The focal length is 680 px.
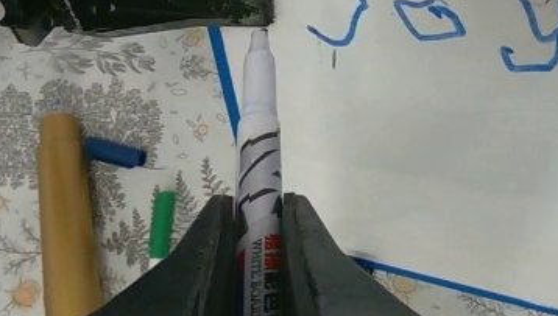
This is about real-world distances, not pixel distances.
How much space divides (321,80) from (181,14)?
62 mm

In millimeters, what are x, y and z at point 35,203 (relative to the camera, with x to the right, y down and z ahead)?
(-167, 31, 457)

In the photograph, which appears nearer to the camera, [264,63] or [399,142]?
[264,63]

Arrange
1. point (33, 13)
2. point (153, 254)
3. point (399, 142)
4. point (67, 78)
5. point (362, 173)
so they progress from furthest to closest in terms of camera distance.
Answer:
point (67, 78)
point (153, 254)
point (362, 173)
point (399, 142)
point (33, 13)

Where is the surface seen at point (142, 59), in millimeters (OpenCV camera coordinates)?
(-93, -67, 454)

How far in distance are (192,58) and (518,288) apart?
24.3cm

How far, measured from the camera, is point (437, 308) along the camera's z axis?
37.0 cm

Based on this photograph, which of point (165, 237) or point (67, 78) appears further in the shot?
point (67, 78)

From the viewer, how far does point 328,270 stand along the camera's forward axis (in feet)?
0.335

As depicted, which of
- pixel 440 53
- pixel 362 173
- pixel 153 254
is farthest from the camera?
pixel 153 254

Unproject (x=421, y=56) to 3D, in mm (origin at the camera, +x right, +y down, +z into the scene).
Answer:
(52, -37, 247)

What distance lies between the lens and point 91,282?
40.9 cm

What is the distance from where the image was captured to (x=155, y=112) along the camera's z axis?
1.456ft

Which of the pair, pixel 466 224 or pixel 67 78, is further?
pixel 67 78

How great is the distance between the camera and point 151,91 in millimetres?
448

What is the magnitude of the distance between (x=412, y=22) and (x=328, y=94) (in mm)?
54

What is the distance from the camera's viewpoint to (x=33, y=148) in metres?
0.466

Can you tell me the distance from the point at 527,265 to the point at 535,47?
128 millimetres

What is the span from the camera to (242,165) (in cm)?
15.0

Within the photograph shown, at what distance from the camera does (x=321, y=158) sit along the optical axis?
311mm

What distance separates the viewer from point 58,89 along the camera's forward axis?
469 millimetres

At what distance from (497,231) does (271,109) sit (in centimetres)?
18.2
